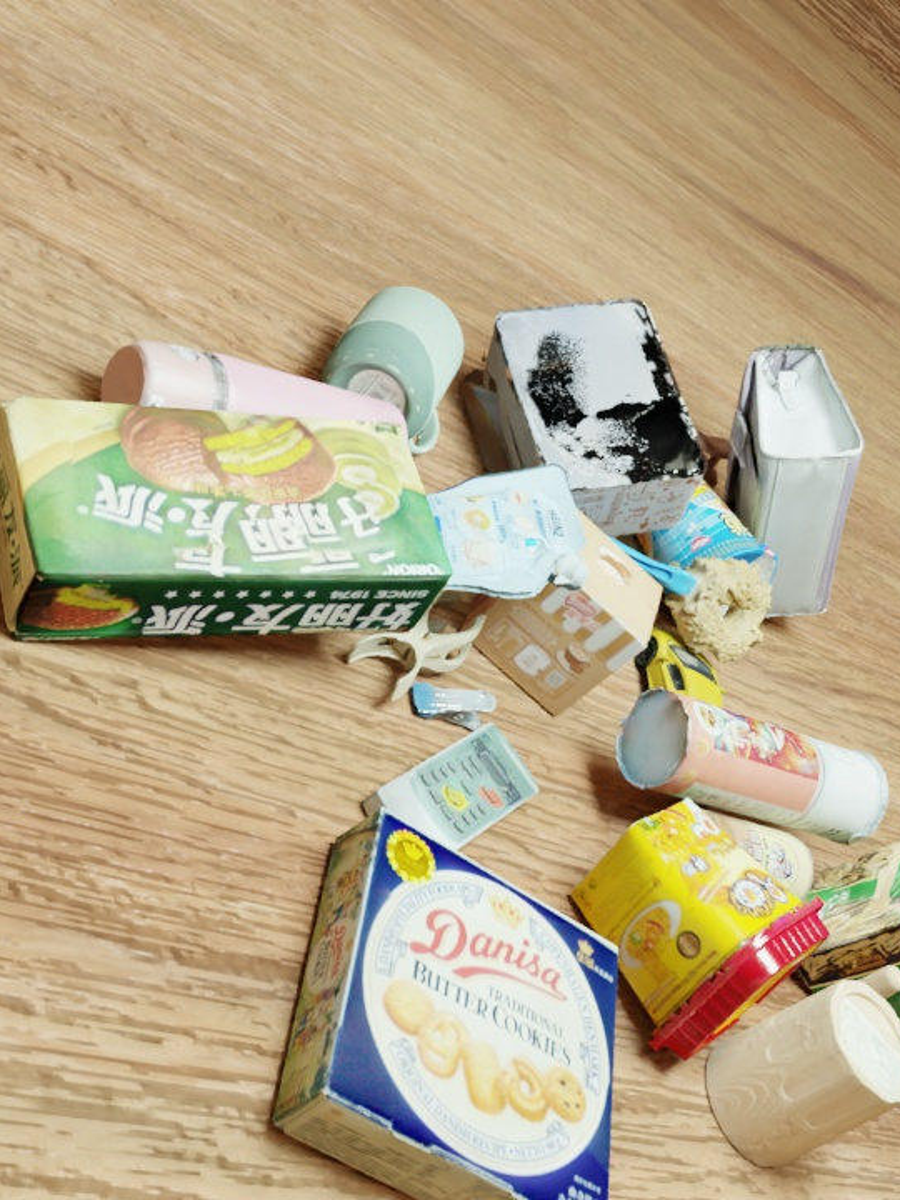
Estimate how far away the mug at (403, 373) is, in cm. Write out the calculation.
Opposite edges: (330, 352), (437, 439)
Physical size ≈ 9.9 cm
Apparent size = √((437 - 330)² + (439 - 352)²) = 138 px
Focal length ≈ 1530 px
Distance from the camera = focal length · physical size / apparent size = 1530 · 9.9 / 138 = 109.8 cm
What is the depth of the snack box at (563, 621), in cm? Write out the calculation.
Opposite edges: (635, 562), (514, 684)
Physical size ≈ 11.9 cm
Apparent size = √((635 - 514)² + (684 - 562)²) = 172 px
Distance from the camera = focal length · physical size / apparent size = 1530 · 11.9 / 172 = 105.9 cm
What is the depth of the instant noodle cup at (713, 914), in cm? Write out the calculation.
Opposite edges: (658, 1051), (811, 900)
Physical size ≈ 13.4 cm
Apparent size = √((811 - 658)² + (1051 - 900)²) = 215 px
Distance from the camera = focal length · physical size / apparent size = 1530 · 13.4 / 215 = 95.4 cm
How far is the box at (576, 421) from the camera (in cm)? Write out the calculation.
Opposite edges: (475, 434), (698, 434)
Physical size ≈ 17.6 cm
Apparent size = 698 - 475 = 223 px
Distance from the camera = focal length · physical size / apparent size = 1530 · 17.6 / 223 = 120.8 cm
